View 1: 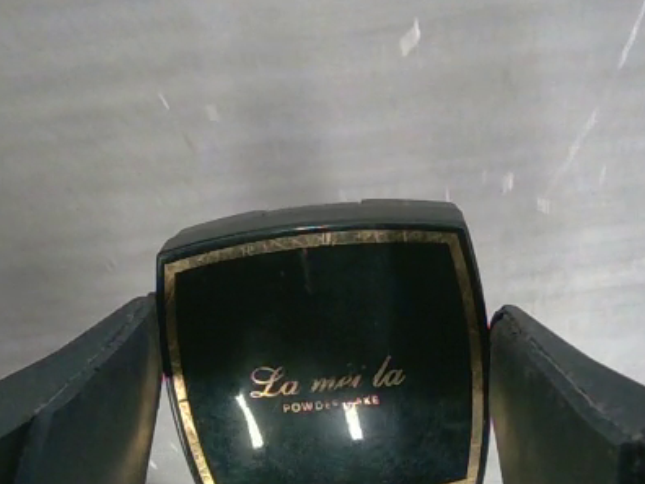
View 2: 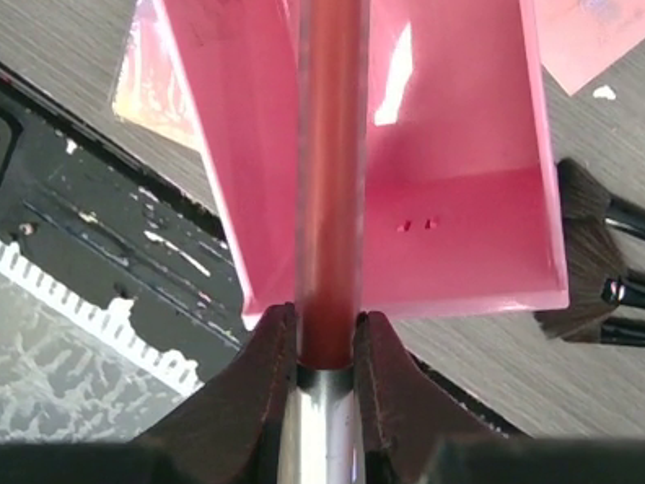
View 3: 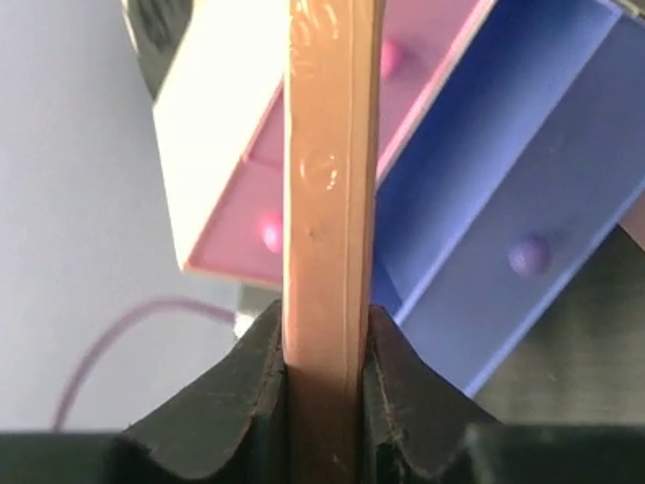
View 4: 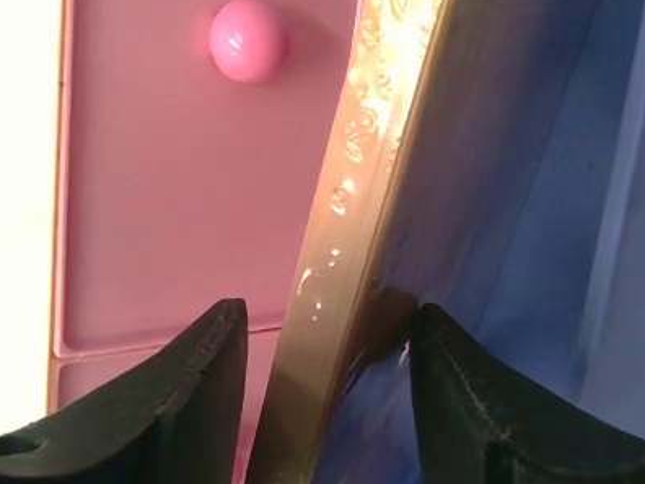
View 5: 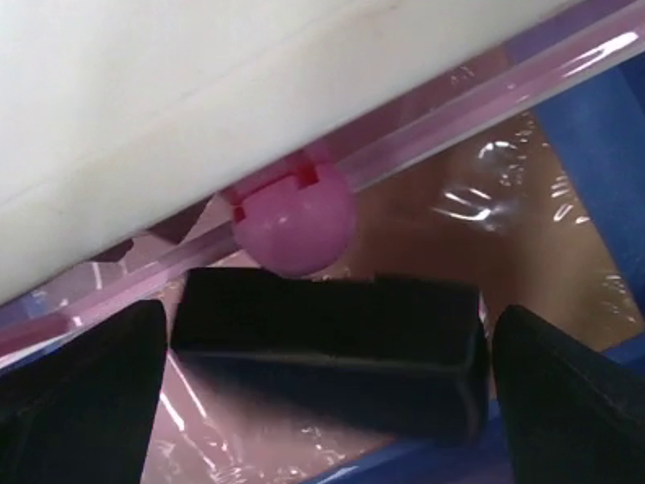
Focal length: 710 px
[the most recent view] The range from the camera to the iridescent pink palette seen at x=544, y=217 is one hundred ninety-five millimetres.
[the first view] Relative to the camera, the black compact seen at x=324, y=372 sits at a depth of one hundred thirty-eight millimetres.
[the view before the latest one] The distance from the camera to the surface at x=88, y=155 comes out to one hundred fifty-three millimetres.
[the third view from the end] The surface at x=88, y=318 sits eight hundred sixty-nine millimetres from the camera.
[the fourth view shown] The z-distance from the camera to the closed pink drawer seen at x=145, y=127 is one hundred fifty-eight millimetres.
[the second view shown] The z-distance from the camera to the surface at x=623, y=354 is four hundred four millimetres.
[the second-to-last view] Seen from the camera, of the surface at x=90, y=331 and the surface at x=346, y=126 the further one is the surface at x=90, y=331.
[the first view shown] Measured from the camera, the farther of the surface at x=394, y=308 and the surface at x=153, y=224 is the surface at x=153, y=224.
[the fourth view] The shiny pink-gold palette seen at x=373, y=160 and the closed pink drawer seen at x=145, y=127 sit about seventy-two millimetres from each other.
